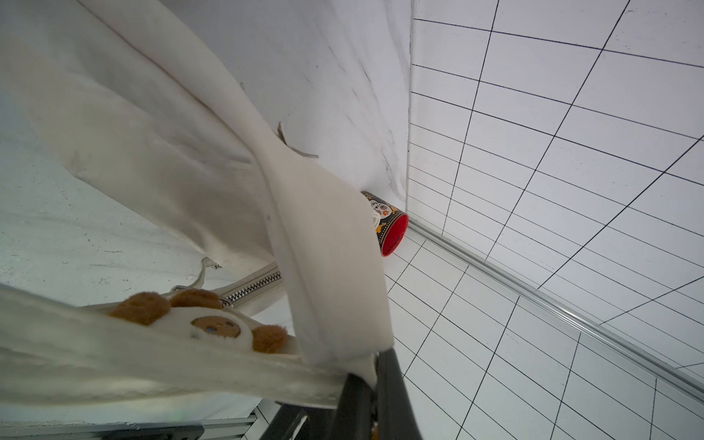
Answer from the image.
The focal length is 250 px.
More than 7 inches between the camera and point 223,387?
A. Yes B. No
B
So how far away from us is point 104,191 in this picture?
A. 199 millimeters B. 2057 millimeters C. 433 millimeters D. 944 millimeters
A
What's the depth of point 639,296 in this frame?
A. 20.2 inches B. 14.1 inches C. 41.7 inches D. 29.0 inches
A
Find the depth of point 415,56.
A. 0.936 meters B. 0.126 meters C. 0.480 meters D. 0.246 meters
C
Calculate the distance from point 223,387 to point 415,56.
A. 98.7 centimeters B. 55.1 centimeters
B
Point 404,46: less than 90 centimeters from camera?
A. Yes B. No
A
